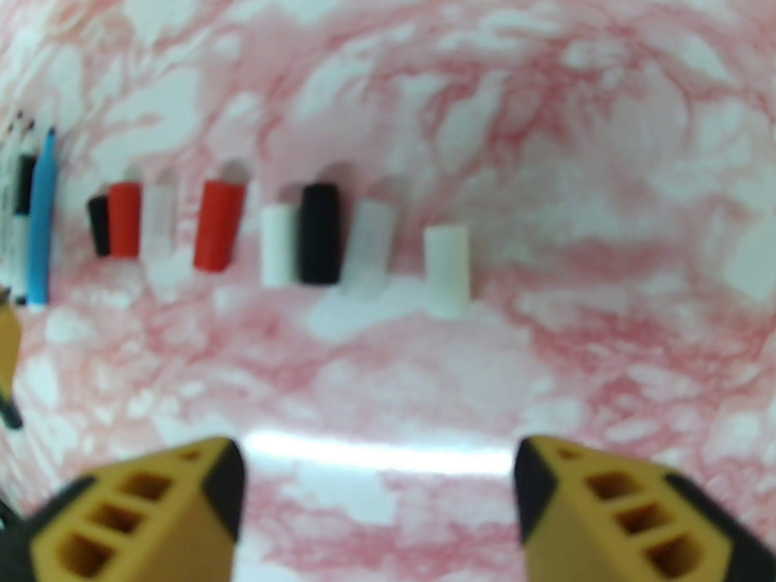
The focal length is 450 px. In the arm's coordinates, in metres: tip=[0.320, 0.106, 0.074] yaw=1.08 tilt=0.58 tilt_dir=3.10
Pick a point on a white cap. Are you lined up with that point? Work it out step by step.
White cap: pixel (446, 253)
Spot straight below the gripper: (441, 384)
Gap right in the picture ≈ 0.003 m
Gap up in the picture ≈ 0.050 m
Picture right, in the arm's axes = (cos(yaw), sin(yaw)) = (cos(1.08), sin(1.08)) = (0.471, 0.882)
Picture up, in the arm's axes = (-sin(yaw), cos(yaw)) = (-0.882, 0.471)
Move = gap right · picture right + gap up · picture up = 0.003 · (0.471, 0.882) + 0.050 · (-0.882, 0.471) = (-0.043, 0.026) m
Target = tip + move = (0.320, 0.106) + (-0.043, 0.026) = (0.277, 0.132) m
Length of the move = √((-0.043)² + 0.026²) = 0.050 m
Lined up (within 0.02 m)? 0.050 ≥ 0.02, so no
